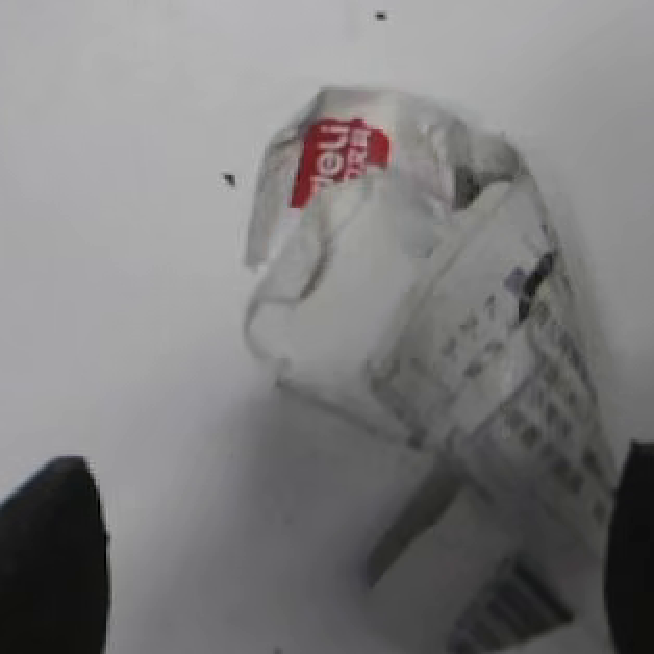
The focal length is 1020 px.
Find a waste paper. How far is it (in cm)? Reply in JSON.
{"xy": [430, 340], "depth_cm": 15.9}
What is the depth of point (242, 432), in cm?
17.0
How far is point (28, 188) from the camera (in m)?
0.164
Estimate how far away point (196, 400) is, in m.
0.169
